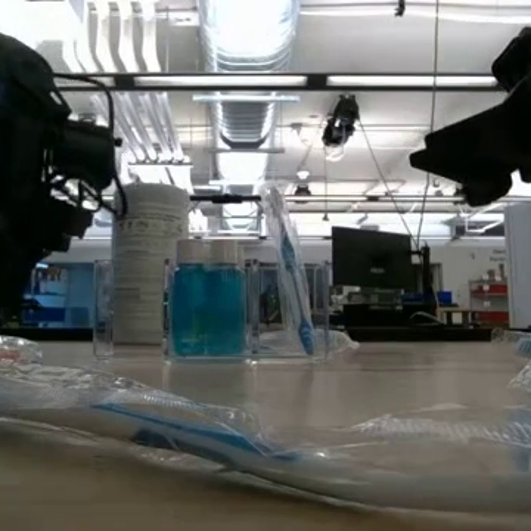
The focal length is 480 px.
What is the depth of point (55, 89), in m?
0.52
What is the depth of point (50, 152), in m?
0.55
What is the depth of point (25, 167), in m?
0.51
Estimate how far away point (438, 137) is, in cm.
35.4
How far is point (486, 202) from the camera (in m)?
0.44
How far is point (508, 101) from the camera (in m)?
0.34
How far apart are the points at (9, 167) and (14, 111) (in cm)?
6.2
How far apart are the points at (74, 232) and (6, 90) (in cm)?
16.6
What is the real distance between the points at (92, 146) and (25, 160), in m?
0.07
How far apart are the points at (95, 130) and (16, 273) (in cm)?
19.0
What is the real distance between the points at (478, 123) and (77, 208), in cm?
37.5
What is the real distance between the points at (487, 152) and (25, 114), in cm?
44.6
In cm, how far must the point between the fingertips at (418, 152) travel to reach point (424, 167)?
2.0
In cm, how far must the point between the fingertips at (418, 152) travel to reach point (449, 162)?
3.7
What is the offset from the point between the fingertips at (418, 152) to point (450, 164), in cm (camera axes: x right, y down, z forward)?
3.3, 0.6, 1.7
